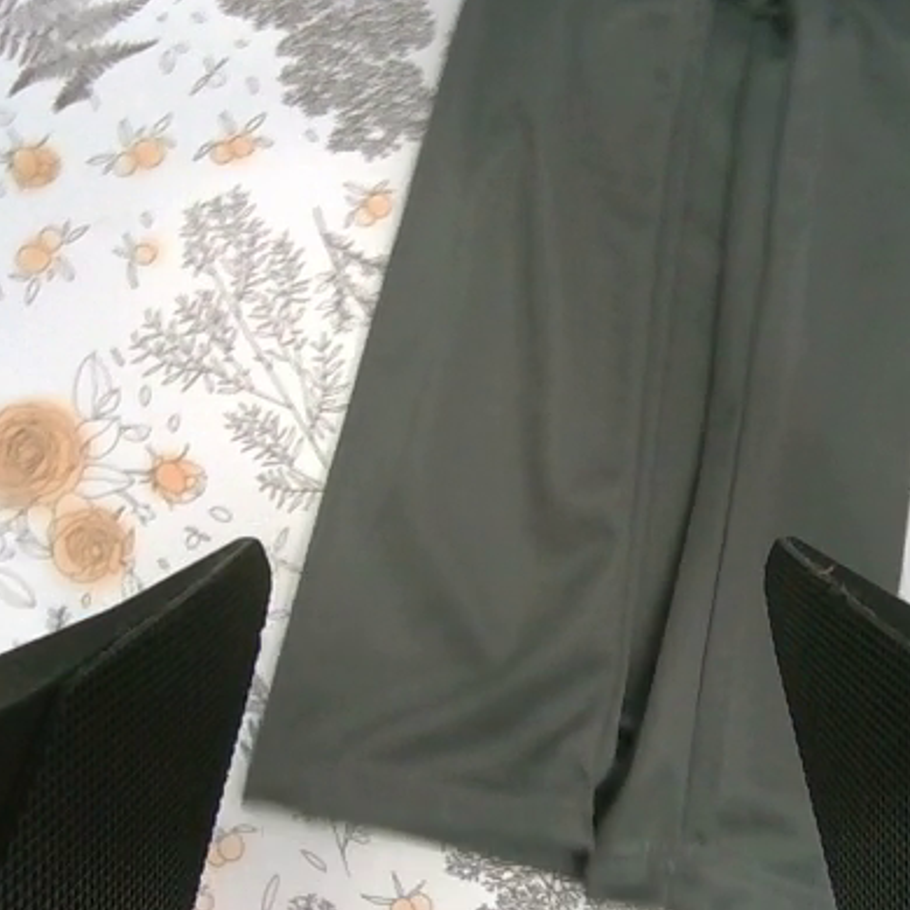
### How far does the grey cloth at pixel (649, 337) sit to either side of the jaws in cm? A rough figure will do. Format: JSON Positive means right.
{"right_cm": 5}

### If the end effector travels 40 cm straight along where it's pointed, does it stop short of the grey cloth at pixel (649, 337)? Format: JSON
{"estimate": false}

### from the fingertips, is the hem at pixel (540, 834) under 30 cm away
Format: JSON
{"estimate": true}

